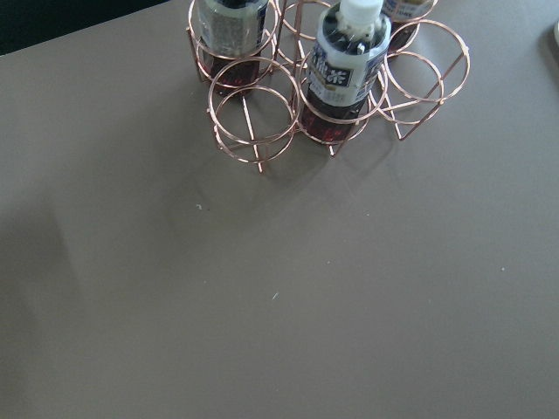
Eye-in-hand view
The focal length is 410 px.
The estimated depth of the surface at (500, 171) from the camera is 50 centimetres.
Measured point to point, the surface at (45, 178) and the surface at (545, 221) are 59 centimetres apart.
Seen from the camera, the surface at (545, 221) lies at a depth of 49 centimetres.
